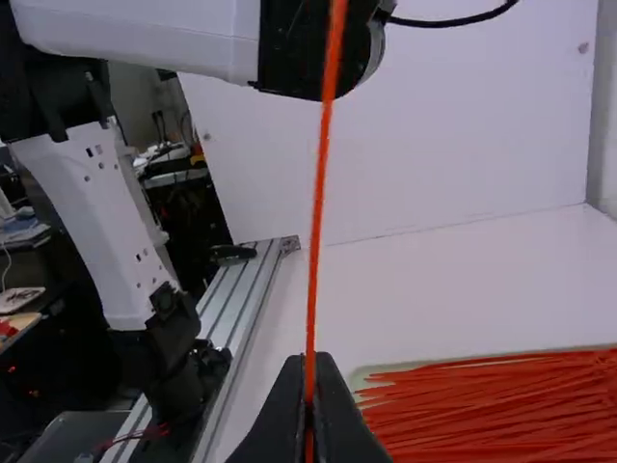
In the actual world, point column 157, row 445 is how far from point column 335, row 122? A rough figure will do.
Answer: Around 62 cm.
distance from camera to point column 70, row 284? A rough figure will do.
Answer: Around 140 cm.
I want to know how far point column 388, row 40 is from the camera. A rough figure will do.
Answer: Around 69 cm.
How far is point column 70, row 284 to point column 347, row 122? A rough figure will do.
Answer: Around 123 cm.
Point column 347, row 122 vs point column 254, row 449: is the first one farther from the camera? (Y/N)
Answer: Y.
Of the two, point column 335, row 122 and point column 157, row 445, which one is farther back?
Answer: Point column 335, row 122.
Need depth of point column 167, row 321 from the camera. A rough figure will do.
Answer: Around 39 cm.
